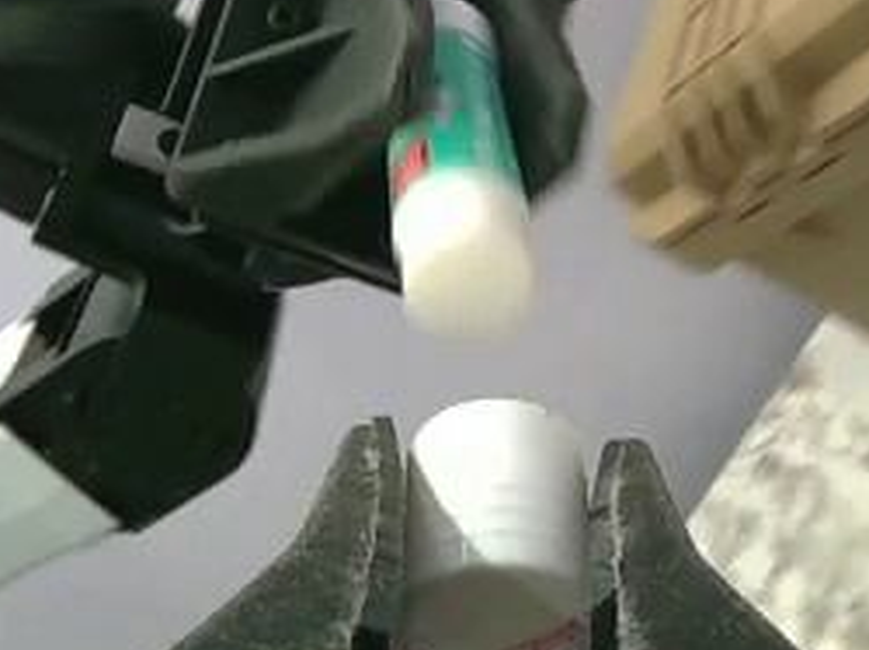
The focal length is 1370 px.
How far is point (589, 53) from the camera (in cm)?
78.7
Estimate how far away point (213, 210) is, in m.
0.247
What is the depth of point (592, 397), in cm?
84.2
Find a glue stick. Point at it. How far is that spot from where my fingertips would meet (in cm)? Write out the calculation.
Where the fingertips would meet: pixel (530, 467), depth: about 14.9 cm
Glue stick: pixel (453, 172), depth: about 18.8 cm
Ahead = object depth - fingertip depth = 18.8 - 14.9 = 3.9 cm
Right of the fingertips: about -1.2 cm
Down from the fingertips: about -3.5 cm
Distance = sqrt(ahead^2 + right^2 + down^2) = sqrt(3.9^2 + (-1.2)^2 + (-3.5)^2) = 5.4 cm
